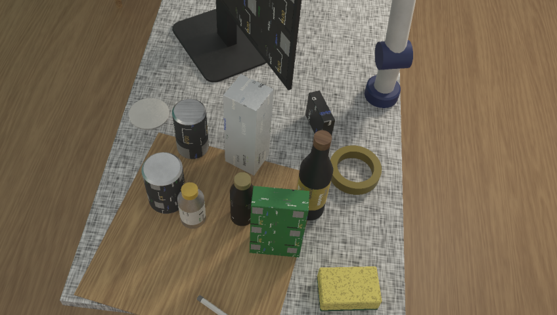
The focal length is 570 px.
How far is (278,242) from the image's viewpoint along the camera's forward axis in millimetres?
1029

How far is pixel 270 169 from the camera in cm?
118.4

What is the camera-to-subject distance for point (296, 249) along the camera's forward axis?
1045 millimetres

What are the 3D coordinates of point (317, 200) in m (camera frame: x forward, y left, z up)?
(1.059, -0.072, -0.080)

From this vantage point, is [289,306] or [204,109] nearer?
[289,306]

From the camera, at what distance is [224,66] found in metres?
1.335

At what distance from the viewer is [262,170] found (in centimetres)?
118.1

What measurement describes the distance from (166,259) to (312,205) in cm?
28.8

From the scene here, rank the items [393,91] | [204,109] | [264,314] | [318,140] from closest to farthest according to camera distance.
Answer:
[318,140]
[264,314]
[204,109]
[393,91]

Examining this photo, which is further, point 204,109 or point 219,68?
point 219,68

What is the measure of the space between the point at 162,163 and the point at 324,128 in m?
0.345

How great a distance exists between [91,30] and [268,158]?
160.8 cm

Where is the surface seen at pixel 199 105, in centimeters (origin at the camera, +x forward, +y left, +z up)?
(111.4, 15.4, 10.0)

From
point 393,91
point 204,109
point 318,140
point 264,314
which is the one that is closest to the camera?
point 318,140

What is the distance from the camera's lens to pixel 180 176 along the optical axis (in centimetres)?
103.9

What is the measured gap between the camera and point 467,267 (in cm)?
194.1

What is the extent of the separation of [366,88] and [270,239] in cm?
46.3

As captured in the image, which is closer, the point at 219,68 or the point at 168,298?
the point at 168,298

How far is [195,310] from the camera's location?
1004 millimetres

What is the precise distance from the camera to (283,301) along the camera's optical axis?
40.28 inches

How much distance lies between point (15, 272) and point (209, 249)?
42.03 inches

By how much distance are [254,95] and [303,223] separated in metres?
0.245

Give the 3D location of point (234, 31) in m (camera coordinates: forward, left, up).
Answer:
(1.343, 0.104, 0.295)
